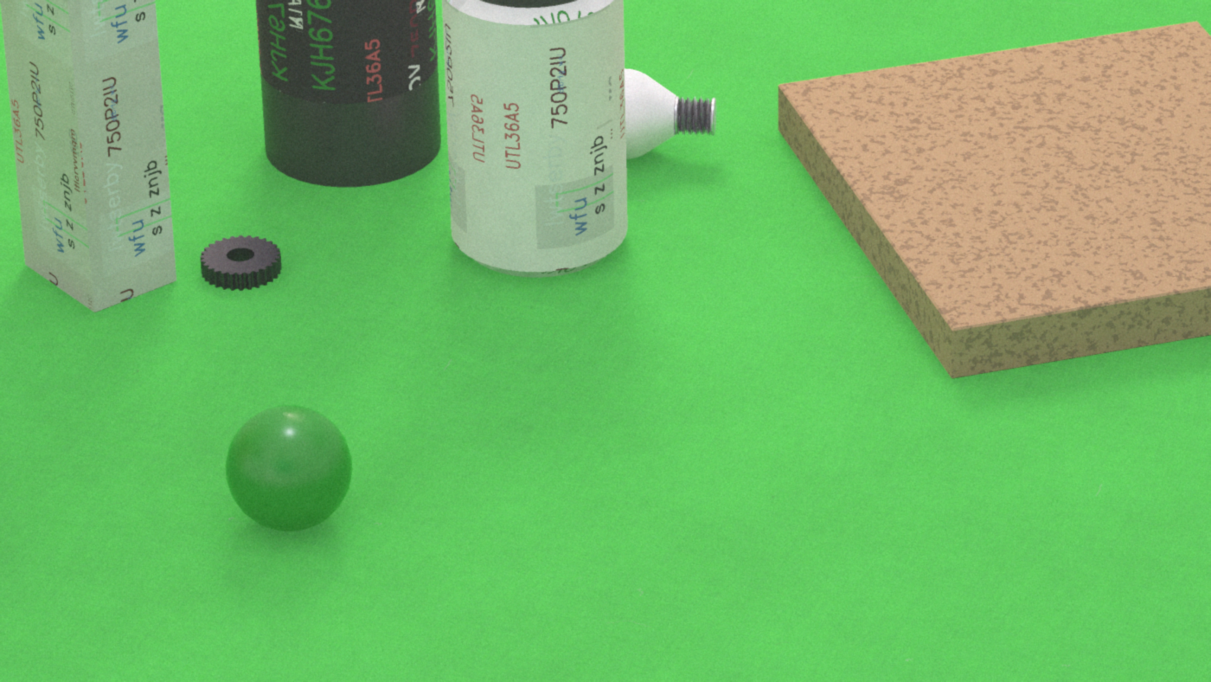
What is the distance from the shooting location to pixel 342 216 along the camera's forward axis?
75.31 inches

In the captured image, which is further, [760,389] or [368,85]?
[368,85]

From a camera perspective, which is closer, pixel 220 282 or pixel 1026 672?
pixel 1026 672

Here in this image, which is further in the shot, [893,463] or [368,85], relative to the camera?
[368,85]

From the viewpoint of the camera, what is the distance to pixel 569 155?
1.833m

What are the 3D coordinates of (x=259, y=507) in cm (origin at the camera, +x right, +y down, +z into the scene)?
(-12.8, 6.1, 168.1)

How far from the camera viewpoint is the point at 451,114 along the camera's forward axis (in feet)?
6.060

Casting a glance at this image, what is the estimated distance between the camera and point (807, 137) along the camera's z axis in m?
1.929

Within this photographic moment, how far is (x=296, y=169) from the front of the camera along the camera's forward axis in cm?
193.9

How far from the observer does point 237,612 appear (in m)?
1.657

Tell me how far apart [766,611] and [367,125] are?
36.6 centimetres

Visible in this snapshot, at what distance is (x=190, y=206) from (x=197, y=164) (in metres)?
0.037

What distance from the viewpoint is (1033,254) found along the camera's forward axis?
1.827m

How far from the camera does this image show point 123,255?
6.049 feet

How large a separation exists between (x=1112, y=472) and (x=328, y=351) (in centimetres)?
31.9

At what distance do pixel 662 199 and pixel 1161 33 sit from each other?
0.243 m

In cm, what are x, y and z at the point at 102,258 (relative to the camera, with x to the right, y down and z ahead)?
(-20.3, -3.3, 183.7)

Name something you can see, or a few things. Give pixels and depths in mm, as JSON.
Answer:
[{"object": "gear", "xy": [240, 262], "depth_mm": 1865}]
